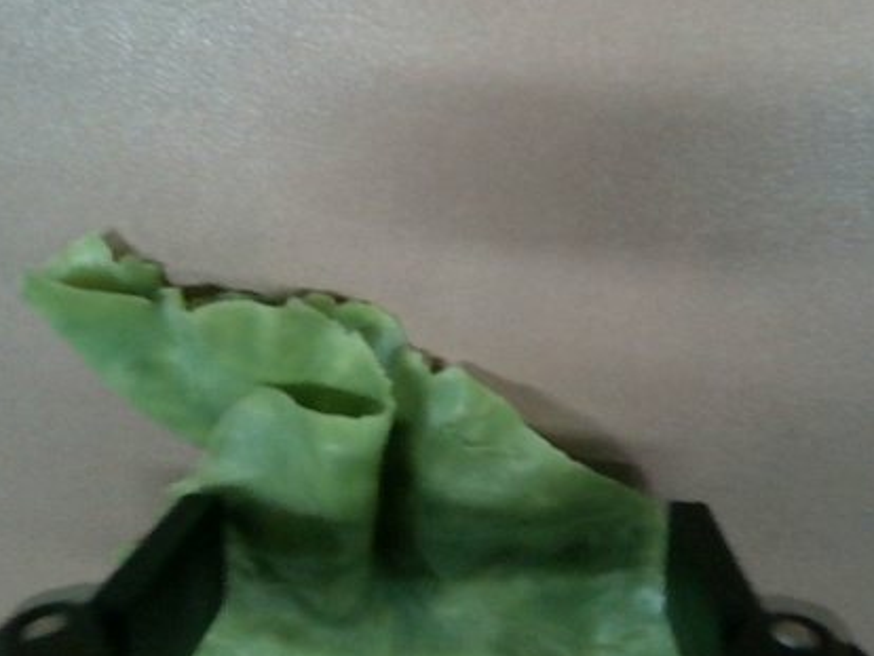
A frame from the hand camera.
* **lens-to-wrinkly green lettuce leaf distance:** 6 inches
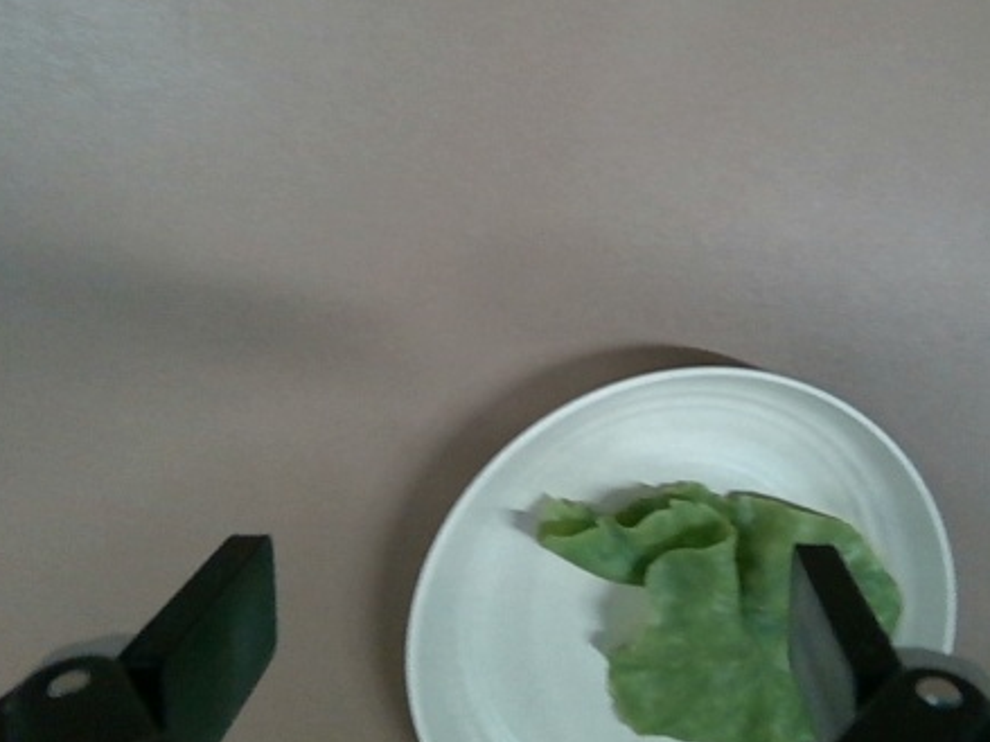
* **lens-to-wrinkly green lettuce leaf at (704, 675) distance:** 12 inches
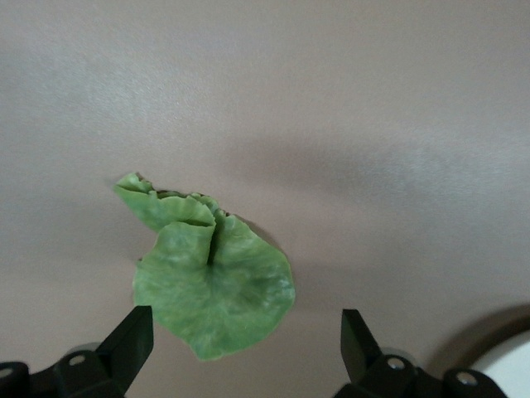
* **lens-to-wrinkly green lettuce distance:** 9 inches
